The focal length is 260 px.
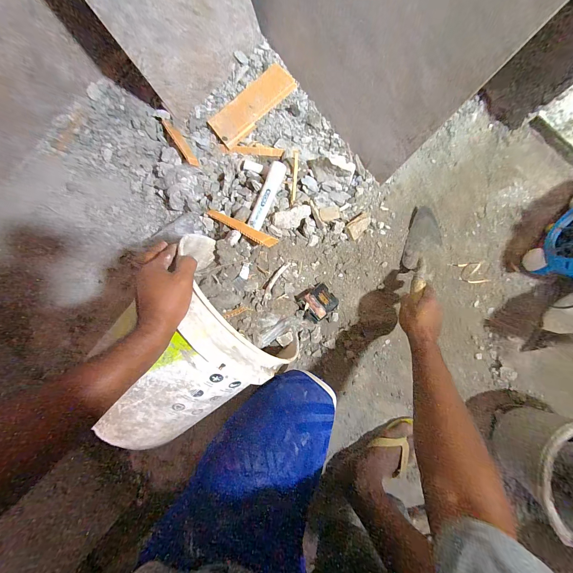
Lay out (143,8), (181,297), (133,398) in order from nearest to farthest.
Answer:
(181,297) < (133,398) < (143,8)

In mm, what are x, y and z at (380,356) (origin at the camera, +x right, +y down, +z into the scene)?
(234, 174, 649)

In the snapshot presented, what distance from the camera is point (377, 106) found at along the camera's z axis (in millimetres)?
536

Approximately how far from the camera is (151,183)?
0.67 meters

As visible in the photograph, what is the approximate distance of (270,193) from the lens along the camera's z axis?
23.31 inches

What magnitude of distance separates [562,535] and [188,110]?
1.18 meters

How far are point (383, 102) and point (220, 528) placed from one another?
791 mm

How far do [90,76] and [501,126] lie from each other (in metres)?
1.05

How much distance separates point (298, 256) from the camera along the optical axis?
2.013 feet

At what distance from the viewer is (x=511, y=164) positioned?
625 mm

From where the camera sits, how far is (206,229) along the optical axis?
0.65m

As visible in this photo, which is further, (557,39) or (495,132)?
(495,132)

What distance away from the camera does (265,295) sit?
553 millimetres

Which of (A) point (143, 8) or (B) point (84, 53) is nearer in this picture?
(A) point (143, 8)

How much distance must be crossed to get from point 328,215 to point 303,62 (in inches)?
14.96

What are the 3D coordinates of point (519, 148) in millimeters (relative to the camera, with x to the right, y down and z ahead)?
(552, -328, 617)

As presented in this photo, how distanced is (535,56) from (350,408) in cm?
81.8

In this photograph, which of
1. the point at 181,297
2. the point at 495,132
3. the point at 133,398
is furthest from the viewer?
the point at 495,132

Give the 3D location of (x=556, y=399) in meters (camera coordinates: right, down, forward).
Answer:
(0.699, 0.292, 0.675)

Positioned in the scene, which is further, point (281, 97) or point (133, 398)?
point (281, 97)

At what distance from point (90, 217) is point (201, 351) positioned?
0.60 metres

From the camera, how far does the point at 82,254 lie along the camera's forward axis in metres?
0.72

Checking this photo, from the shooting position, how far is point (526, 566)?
9.48 inches
